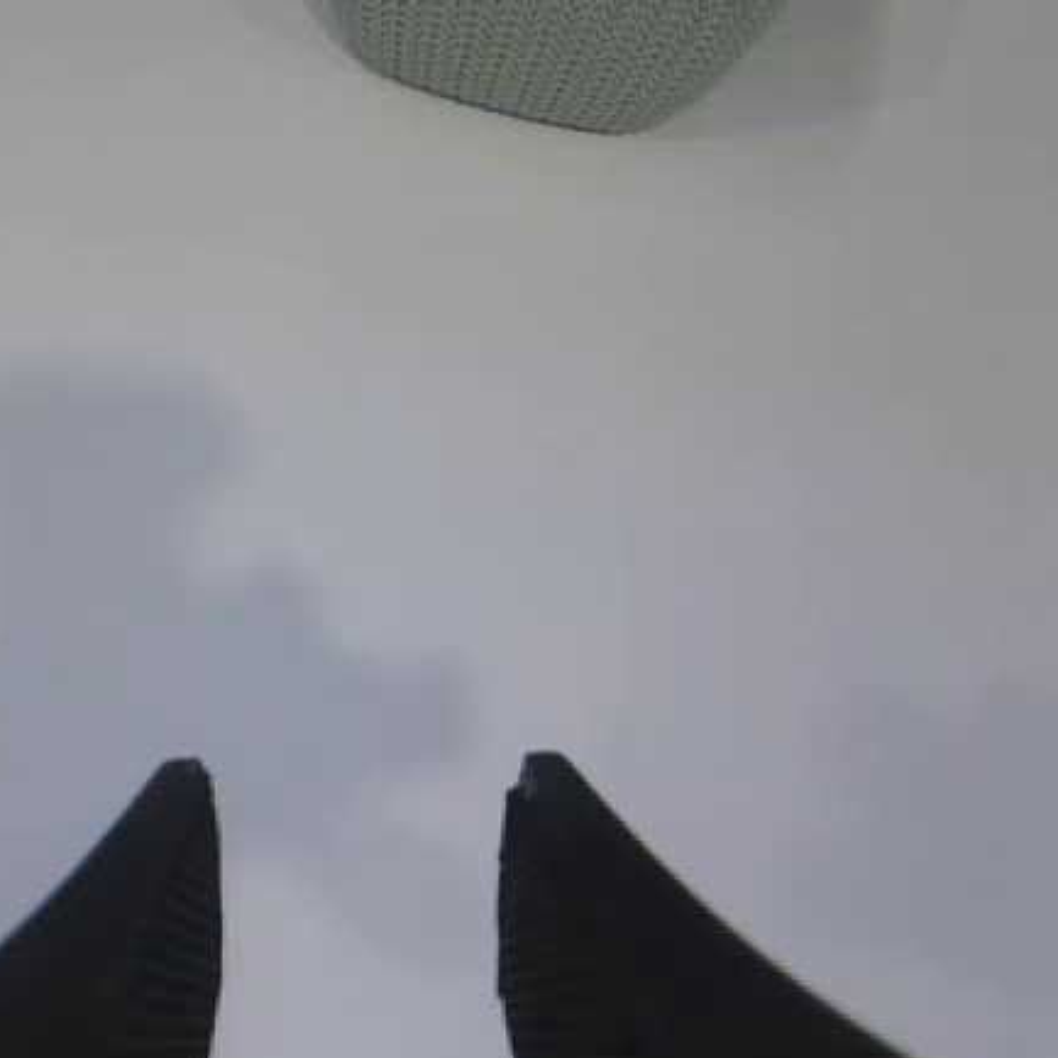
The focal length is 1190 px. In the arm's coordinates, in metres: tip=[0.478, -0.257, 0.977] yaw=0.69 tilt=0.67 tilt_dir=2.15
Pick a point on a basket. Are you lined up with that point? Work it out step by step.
Basket: at (558, 50)
Spot straight below the gripper: (272, 818)
Offset right in the picture ~ 0.079 m
Offset up in the picture ~ 0.216 m
Picture right, in the arm's axes = (cos(yaw), sin(yaw)) = (cos(0.69), sin(0.69)) = (0.771, 0.637)
Picture up, in the arm's axes = (-sin(yaw), cos(yaw)) = (-0.637, 0.771)
Move = offset right * picture right + offset up * picture up = 0.079 * (0.771, 0.637) + 0.216 * (-0.637, 0.771) = (-0.077, 0.217) m
New position = tip + move = (0.478, -0.257) + (-0.077, 0.217) = (0.401, -0.040) m
Distance to move = sqrt((-0.077)**2 + 0.217**2) = 0.230 m
Lined up (within 0.02 m)? 0.230 >= 0.02, so no
